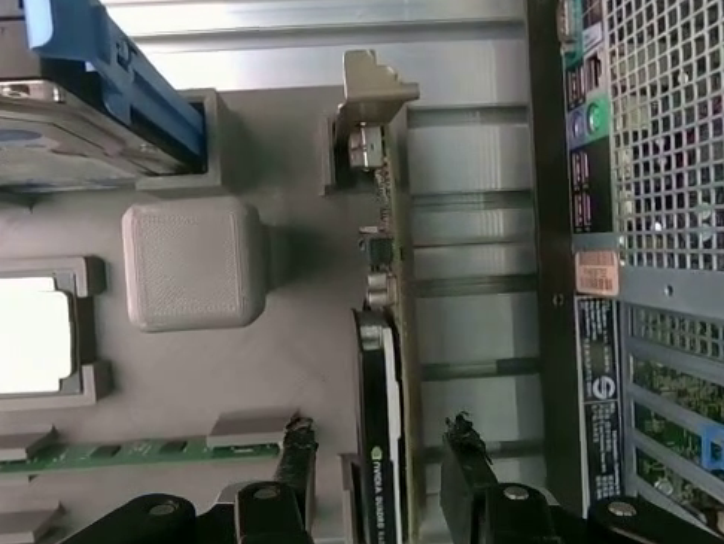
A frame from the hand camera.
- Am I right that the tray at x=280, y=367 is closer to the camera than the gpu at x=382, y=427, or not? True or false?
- False
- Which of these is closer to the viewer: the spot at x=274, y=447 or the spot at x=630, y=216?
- The spot at x=630, y=216
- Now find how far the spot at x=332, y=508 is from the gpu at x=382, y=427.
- Roughly 9.8 cm
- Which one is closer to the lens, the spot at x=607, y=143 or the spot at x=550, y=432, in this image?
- The spot at x=607, y=143
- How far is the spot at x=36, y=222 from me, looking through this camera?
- Roughly 25.8 cm
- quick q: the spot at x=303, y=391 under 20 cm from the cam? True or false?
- False
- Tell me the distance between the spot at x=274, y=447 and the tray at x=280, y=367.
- Roughly 3.7 cm
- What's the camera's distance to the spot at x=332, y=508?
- Roughly 27.1 cm
